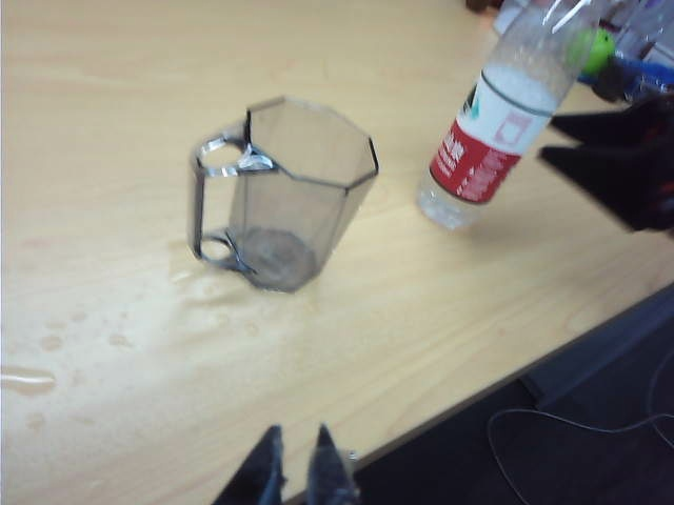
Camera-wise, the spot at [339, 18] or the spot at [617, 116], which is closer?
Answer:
the spot at [617, 116]
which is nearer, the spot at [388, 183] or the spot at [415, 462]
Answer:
the spot at [388, 183]
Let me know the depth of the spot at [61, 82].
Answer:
39.4 cm
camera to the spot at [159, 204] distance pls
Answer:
34.0 cm
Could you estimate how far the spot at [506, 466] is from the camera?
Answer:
123.4 cm
